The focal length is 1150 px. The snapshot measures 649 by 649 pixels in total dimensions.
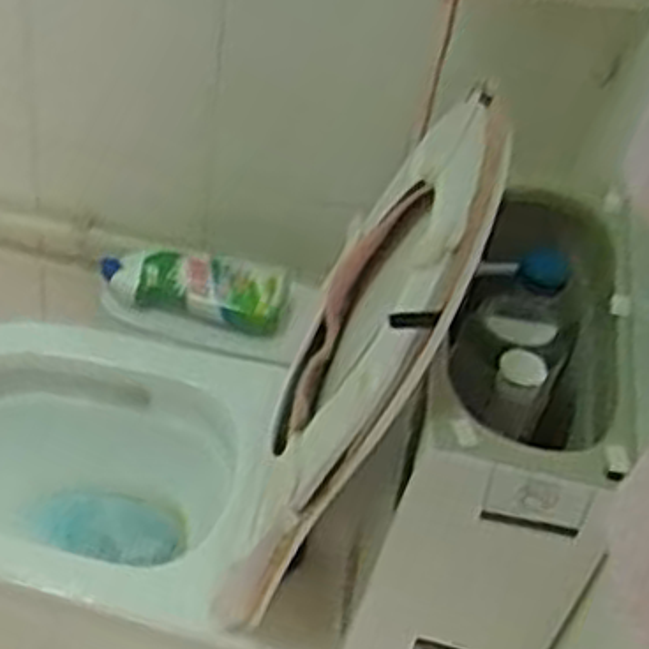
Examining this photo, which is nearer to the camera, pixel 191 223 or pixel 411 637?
pixel 411 637

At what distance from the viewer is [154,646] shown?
1.085 meters

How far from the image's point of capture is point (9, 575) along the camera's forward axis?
41.46 inches

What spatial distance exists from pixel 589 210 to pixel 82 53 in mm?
706

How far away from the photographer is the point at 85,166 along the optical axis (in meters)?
1.536

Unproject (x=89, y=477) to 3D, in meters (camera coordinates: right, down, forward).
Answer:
(-0.267, 0.173, 1.284)

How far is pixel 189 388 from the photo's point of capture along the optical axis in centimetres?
127.7

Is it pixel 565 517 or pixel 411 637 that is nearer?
pixel 565 517

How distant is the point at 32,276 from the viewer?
63.58 inches

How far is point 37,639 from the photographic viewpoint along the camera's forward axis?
114.2cm

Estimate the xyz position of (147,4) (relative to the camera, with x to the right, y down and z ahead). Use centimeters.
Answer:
(-21.5, -38.6, 138.9)

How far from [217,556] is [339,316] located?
0.258 metres

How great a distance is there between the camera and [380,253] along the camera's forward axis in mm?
1056

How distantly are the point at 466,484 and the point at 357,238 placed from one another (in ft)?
1.145

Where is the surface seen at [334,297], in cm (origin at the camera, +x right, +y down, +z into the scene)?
(0.8, -2.6, 112.4)

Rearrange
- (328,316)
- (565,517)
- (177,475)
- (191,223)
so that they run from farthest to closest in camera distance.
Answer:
(191,223) → (177,475) → (328,316) → (565,517)

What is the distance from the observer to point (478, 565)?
2.985 feet

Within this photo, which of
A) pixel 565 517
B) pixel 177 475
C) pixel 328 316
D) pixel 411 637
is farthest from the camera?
pixel 177 475

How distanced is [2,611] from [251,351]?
44.3 cm

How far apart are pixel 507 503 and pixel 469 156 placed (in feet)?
0.883

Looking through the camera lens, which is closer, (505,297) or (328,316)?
(505,297)

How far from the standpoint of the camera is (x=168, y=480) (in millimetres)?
1302

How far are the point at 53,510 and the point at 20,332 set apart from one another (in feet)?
0.674
